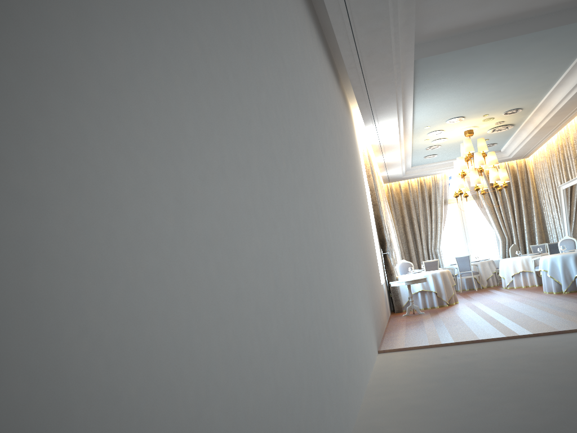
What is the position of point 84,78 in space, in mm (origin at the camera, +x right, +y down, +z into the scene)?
(-456, -309, 1115)

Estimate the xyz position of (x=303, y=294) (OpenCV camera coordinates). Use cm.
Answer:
(9, 46, 295)

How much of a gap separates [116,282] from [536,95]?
461 inches

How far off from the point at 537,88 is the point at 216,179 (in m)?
10.5

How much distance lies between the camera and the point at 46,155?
0.95 meters

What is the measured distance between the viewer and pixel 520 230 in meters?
17.0

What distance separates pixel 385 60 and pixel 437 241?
1140 centimetres

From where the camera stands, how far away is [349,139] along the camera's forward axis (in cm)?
854

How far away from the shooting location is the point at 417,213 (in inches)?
712

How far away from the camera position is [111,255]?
1.10 metres

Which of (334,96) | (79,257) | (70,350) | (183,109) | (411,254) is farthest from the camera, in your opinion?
(411,254)

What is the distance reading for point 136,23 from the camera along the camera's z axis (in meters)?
1.41

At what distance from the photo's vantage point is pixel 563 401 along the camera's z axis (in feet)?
12.4

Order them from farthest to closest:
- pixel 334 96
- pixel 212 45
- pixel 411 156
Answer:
pixel 411 156 → pixel 334 96 → pixel 212 45

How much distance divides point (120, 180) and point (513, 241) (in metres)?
17.9

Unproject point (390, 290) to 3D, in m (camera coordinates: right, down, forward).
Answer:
(2.46, 1.77, 12.02)

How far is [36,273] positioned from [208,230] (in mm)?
817

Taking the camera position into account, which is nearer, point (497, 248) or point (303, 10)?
point (303, 10)

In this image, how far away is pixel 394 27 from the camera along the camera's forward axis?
20.9 feet

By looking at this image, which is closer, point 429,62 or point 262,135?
point 262,135

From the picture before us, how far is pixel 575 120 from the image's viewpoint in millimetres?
12657

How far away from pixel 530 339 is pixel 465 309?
161 inches

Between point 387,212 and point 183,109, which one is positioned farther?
point 387,212
